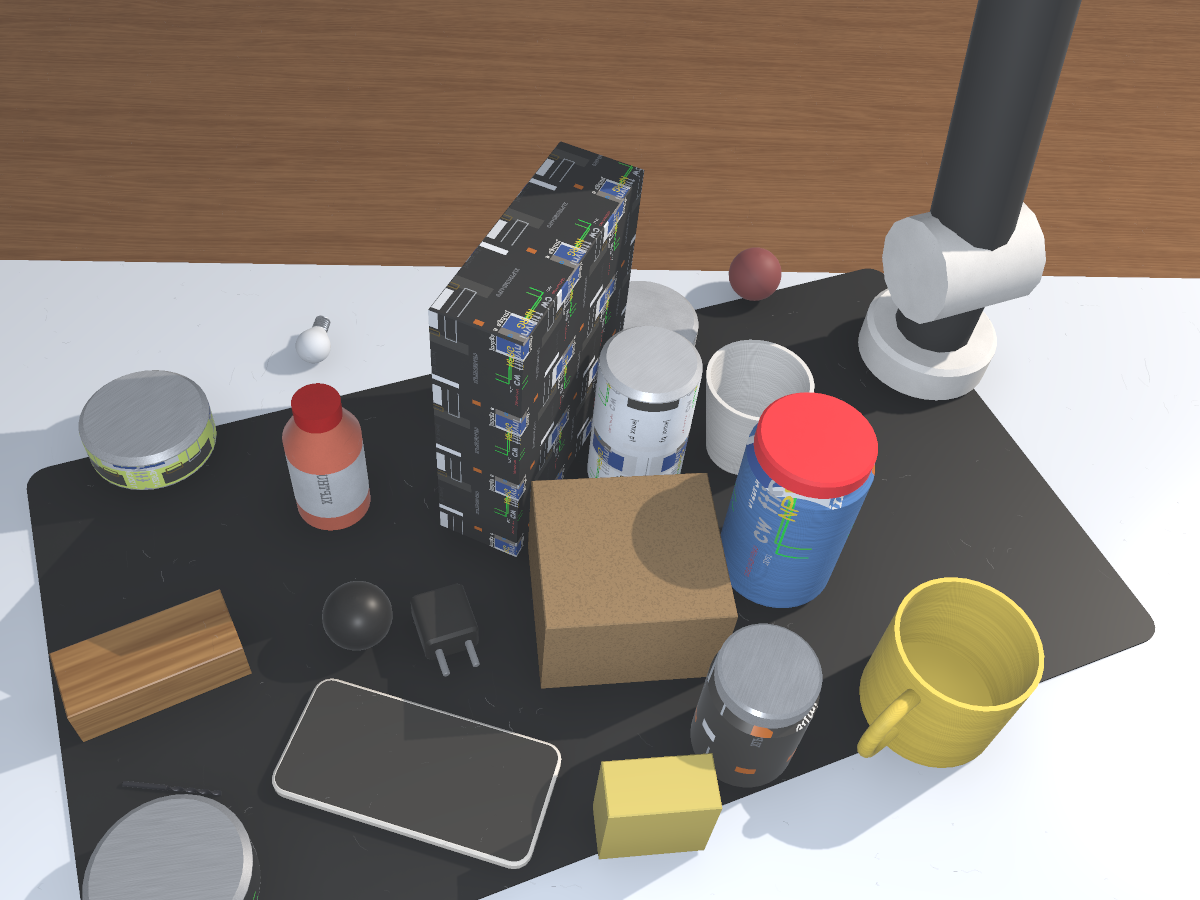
| viewer distance to the jar near (756,704) | 0.606 m |
| camera range to the bottle near (326,459) | 0.709 m |
| the mug near (959,663) depth | 0.736 m |
| point (872,899) / point (1171,880) distance | 0.181 m |
| camera range to the block near (148,665) | 0.660 m |
